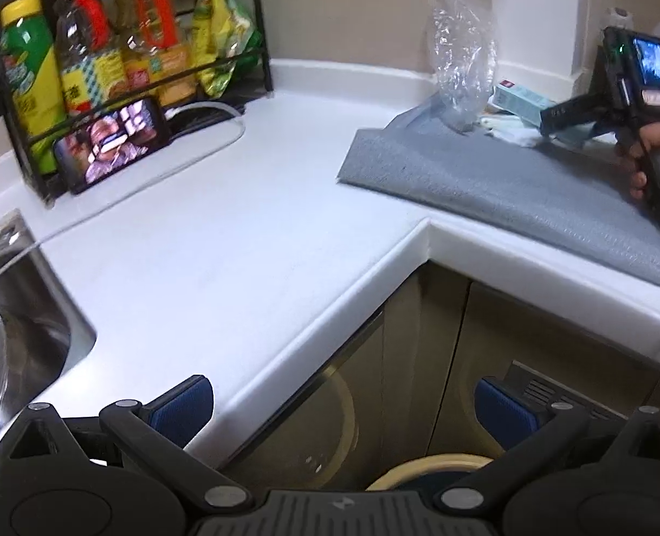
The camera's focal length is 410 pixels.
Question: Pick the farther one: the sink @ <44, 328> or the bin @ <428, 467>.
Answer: the bin

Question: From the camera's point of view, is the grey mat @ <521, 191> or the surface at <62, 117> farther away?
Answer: the surface at <62, 117>

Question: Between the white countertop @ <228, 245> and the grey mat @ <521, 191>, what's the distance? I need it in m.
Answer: 0.242 m

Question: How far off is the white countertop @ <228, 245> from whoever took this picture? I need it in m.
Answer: 0.321 m

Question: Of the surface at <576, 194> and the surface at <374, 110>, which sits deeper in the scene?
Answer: the surface at <374, 110>

